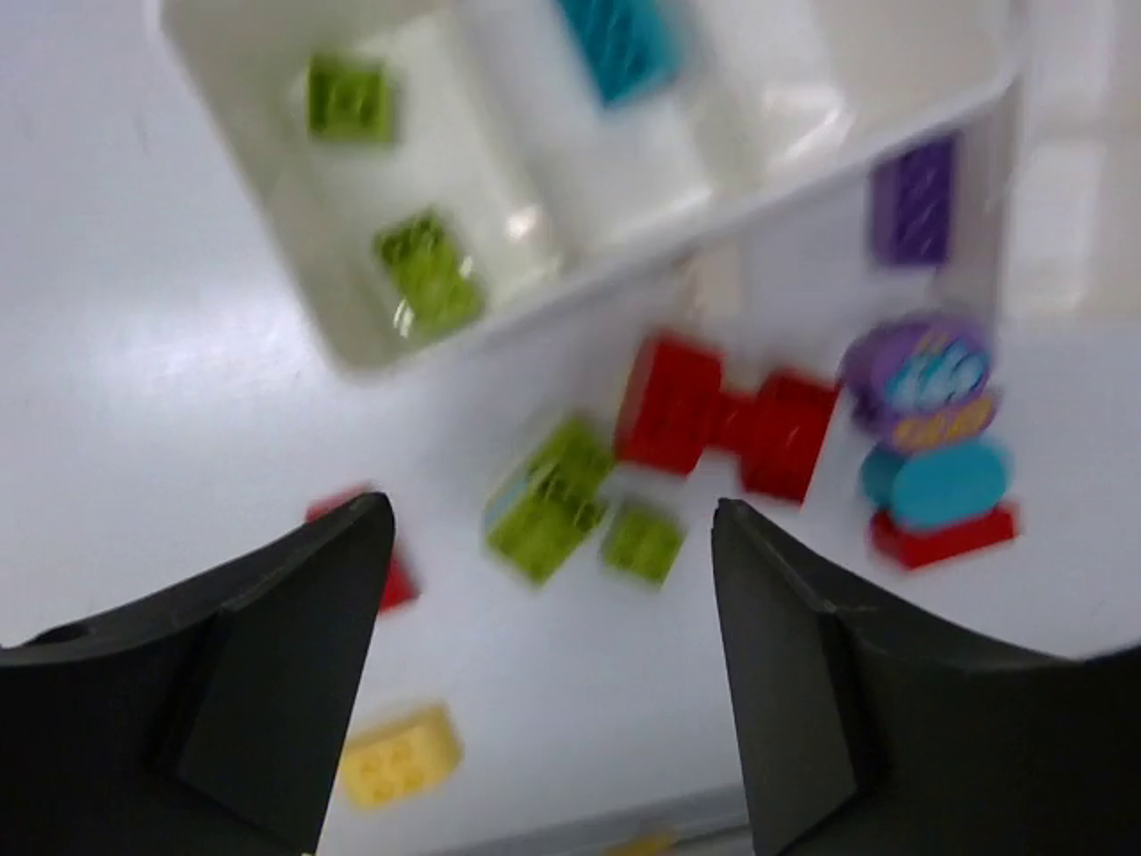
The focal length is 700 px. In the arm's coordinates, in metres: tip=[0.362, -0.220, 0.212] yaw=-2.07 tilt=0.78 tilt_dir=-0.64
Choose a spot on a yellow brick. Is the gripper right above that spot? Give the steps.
Yellow brick: at (402, 758)
Where the gripper would land: (503, 424)
Gap right in the picture ≈ -0.051 m
Gap up in the picture ≈ -0.164 m
Picture right, in the arm's axes = (cos(yaw), sin(yaw)) = (cos(-2.07), sin(-2.07)) = (-0.479, -0.878)
Picture up, in the arm's axes = (-sin(yaw), cos(yaw)) = (0.878, -0.479)
Move = gap right * picture right + gap up * picture up = -0.051 * (-0.479, -0.878) + (-0.164) * (0.878, -0.479) = (-0.120, 0.123) m
New position = tip + move = (0.362, -0.220) + (-0.120, 0.123) = (0.242, -0.097) m
Length of the move = sqrt((-0.120)^2 + 0.123^2) = 0.172 m
Lined up (within 0.02 m)? 0.172 >= 0.02, so no
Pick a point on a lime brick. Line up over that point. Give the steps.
Lime brick: at (644, 543)
Where the gripper would land: (503, 424)
Gap right in the picture ≈ 0.067 m
Gap up in the picture ≈ -0.056 m
Picture right, in the arm's axes = (cos(yaw), sin(yaw)) = (cos(-2.07), sin(-2.07)) = (-0.479, -0.878)
Picture up, in the arm's axes = (-sin(yaw), cos(yaw)) = (0.878, -0.479)
Move = gap right * picture right + gap up * picture up = 0.067 * (-0.479, -0.878) + (-0.056) * (0.878, -0.479) = (-0.081, -0.032) m
New position = tip + move = (0.362, -0.220) + (-0.081, -0.032) = (0.281, -0.252) m
Length of the move = sqrt((-0.081)^2 + (-0.032)^2) = 0.087 m
Lined up to begin with (within 0.02 m)? 0.087 >= 0.02, so no
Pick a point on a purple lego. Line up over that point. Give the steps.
Purple lego: at (913, 186)
Where the gripper would land: (503, 424)
Gap right in the picture ≈ 0.187 m
Gap up in the picture ≈ 0.113 m
Picture right, in the arm's axes = (cos(yaw), sin(yaw)) = (cos(-2.07), sin(-2.07)) = (-0.479, -0.878)
Picture up, in the arm's axes = (-sin(yaw), cos(yaw)) = (0.878, -0.479)
Move = gap right * picture right + gap up * picture up = 0.187 * (-0.479, -0.878) + 0.113 * (0.878, -0.479) = (0.010, -0.218) m
New position = tip + move = (0.362, -0.220) + (0.010, -0.218) = (0.372, -0.438) m
Length of the move = sqrt(0.010^2 + (-0.218)^2) = 0.218 m
Lined up to begin with (within 0.02 m)? 0.218 >= 0.02, so no
